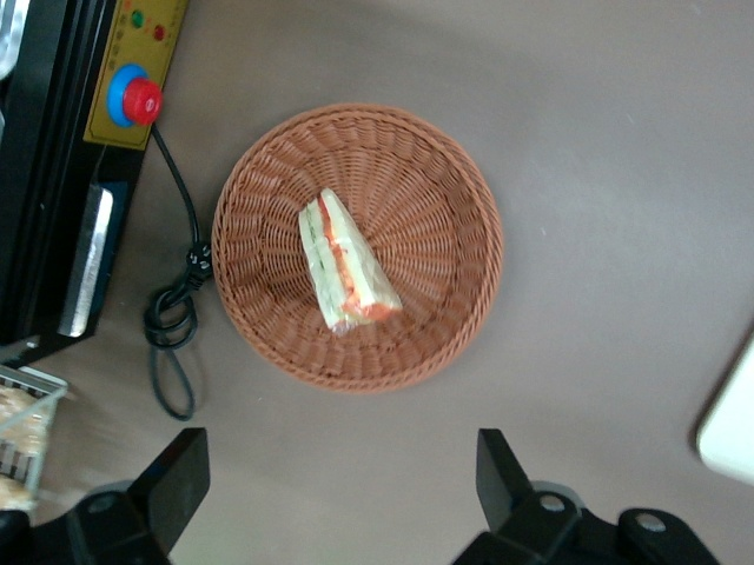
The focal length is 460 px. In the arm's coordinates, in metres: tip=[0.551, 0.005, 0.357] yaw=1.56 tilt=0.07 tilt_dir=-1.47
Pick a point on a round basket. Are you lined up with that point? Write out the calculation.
Round basket: at (460, 212)
Spot straight below the gripper: (385, 295)
Error right in the image ≈ 0.075 m
Error up in the image ≈ 0.075 m
Image right, in the arm's axes = (cos(yaw), sin(yaw)) = (cos(1.56), sin(1.56)) = (0.011, 1.000)
Image up, in the arm's axes = (-sin(yaw), cos(yaw)) = (-1.000, 0.011)
Move = error right × image right + error up × image up = 0.075 × (0.011, 1.000) + 0.075 × (-1.000, 0.011) = (-0.074, 0.076) m
New position = tip + move = (0.551, 0.005) + (-0.074, 0.076) = (0.477, 0.081) m
Distance to move = √((-0.074)² + 0.076²) = 0.106 m
Lined up (within 0.02 m)? 0.106 ≥ 0.02, so no
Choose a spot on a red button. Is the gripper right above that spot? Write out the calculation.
Red button: at (131, 99)
Spot straight below the gripper: (385, 295)
Error right in the image ≈ -0.233 m
Error up in the image ≈ 0.180 m
Image right, in the arm's axes = (cos(yaw), sin(yaw)) = (cos(1.56), sin(1.56)) = (0.011, 1.000)
Image up, in the arm's axes = (-sin(yaw), cos(yaw)) = (-1.000, 0.011)
Move = error right × image right + error up × image up = -0.233 × (0.011, 1.000) + 0.180 × (-1.000, 0.011) = (-0.183, -0.231) m
New position = tip + move = (0.551, 0.005) + (-0.183, -0.231) = (0.368, -0.226) m
Distance to move = √((-0.183)² + (-0.231)²) = 0.295 m
Lined up (within 0.02 m)? 0.295 ≥ 0.02, so no
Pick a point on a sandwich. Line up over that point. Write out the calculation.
Sandwich: at (344, 264)
Spot straight below the gripper: (385, 295)
Error right in the image ≈ -0.036 m
Error up in the image ≈ 0.030 m
Image right, in the arm's axes = (cos(yaw), sin(yaw)) = (cos(1.56), sin(1.56)) = (0.011, 1.000)
Image up, in the arm's axes = (-sin(yaw), cos(yaw)) = (-1.000, 0.011)
Move = error right × image right + error up × image up = -0.036 × (0.011, 1.000) + 0.030 × (-1.000, 0.011) = (-0.030, -0.036) m
New position = tip + move = (0.551, 0.005) + (-0.030, -0.036) = (0.521, -0.031) m
Distance to move = √((-0.030)² + (-0.036)²) = 0.047 m
Lined up already (within 0.02 m)? 0.047 ≥ 0.02, so no
